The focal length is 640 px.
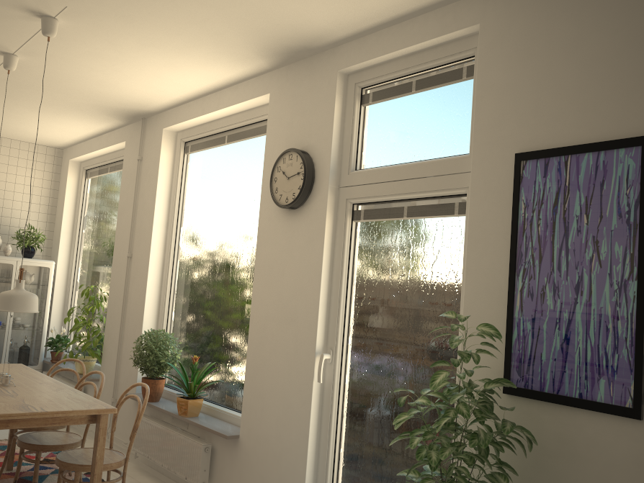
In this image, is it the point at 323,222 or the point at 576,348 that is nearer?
the point at 576,348

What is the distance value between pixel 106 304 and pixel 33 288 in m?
0.99

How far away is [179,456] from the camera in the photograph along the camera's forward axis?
14.3ft

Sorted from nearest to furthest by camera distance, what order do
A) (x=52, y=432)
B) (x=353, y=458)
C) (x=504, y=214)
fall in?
(x=504, y=214)
(x=353, y=458)
(x=52, y=432)

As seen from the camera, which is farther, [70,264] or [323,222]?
[70,264]

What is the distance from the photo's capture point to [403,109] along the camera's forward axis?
343 cm

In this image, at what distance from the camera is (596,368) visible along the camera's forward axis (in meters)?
2.35

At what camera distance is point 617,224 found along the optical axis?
7.71 ft

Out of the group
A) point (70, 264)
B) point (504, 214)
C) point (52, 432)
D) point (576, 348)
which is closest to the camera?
point (576, 348)

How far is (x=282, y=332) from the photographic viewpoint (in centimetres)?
382

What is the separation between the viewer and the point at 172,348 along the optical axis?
502 cm

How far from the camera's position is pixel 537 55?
2709 millimetres

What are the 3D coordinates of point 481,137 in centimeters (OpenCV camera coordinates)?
(71, -47, 288)

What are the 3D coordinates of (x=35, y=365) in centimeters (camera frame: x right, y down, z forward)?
(-303, 131, 671)

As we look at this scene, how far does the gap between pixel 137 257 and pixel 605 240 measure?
4084 mm

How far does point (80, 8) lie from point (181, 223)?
2174 mm

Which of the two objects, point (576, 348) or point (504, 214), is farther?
point (504, 214)

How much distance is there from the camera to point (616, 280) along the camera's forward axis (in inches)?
91.7

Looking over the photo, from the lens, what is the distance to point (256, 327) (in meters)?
4.02

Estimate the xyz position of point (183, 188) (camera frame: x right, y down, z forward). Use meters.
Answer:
(-1.17, -0.45, 5.37)

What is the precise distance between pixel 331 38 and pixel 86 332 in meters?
4.46

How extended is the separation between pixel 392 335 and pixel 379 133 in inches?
43.8

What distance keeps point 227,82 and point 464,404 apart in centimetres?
302
